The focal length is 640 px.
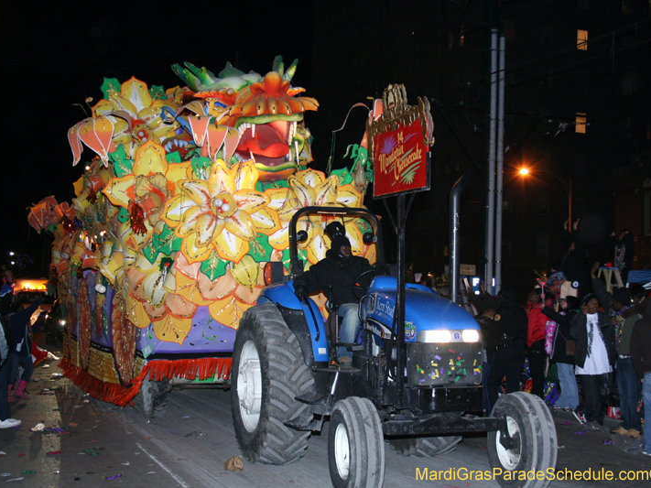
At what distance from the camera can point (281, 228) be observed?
8164mm

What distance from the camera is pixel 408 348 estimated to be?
5.07 metres

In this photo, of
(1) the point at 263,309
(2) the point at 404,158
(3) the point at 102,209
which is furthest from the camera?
(3) the point at 102,209

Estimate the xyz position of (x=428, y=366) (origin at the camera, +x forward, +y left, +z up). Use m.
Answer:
(5.02, -0.81, -0.96)

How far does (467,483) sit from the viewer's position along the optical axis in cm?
576

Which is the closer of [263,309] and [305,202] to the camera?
[263,309]

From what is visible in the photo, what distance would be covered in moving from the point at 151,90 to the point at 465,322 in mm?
6486

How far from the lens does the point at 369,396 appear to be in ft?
18.0

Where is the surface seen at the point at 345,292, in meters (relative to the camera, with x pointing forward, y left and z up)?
(6.19, -0.20, -0.47)

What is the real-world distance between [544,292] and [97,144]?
770cm

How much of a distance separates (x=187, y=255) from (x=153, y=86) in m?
3.31

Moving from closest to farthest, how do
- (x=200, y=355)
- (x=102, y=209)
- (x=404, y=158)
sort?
(x=404, y=158) → (x=200, y=355) → (x=102, y=209)

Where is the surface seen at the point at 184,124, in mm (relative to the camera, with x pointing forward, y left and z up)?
(8609, 1884, 1603)

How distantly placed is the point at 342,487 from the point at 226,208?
3.94 m

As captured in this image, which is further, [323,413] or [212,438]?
[212,438]

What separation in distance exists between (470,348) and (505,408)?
1.92ft

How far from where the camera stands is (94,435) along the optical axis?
7724 millimetres

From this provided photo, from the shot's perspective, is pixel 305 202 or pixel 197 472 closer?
pixel 197 472

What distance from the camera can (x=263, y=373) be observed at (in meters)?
6.05

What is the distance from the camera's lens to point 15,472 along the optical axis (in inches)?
246

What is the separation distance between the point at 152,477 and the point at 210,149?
3.88m

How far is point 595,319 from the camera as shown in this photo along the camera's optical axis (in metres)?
8.99

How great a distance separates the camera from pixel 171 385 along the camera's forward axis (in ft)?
26.9
